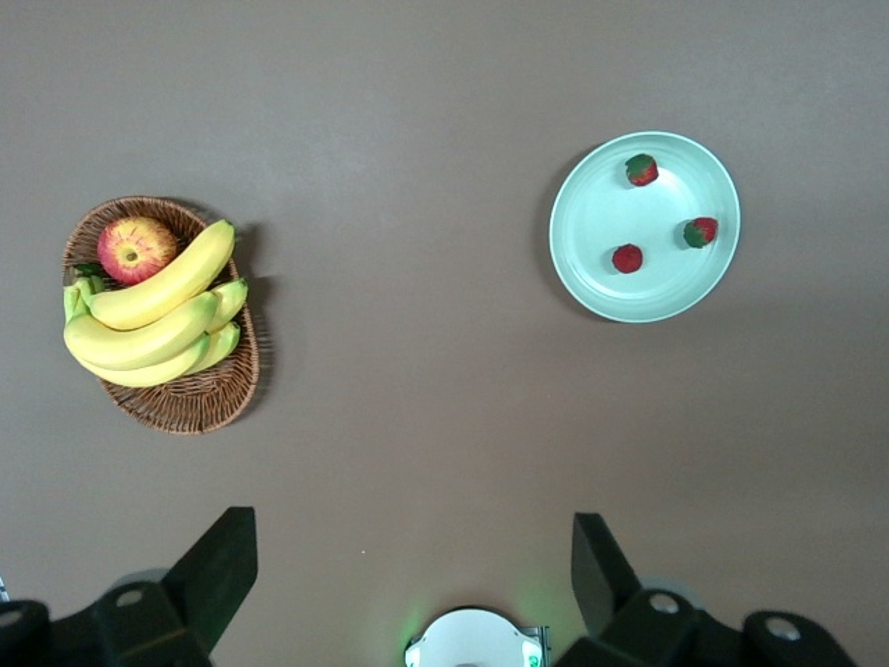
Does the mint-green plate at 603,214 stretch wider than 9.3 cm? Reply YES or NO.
YES

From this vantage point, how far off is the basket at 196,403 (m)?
0.654 m

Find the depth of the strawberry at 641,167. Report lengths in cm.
54.7 cm

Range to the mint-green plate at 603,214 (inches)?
23.0 in

